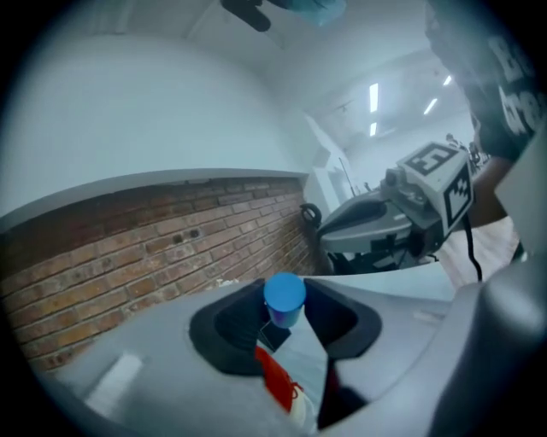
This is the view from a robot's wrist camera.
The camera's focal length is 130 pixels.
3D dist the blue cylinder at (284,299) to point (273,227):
734 mm
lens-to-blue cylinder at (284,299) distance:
95 mm
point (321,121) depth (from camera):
2701 mm
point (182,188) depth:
477 mm
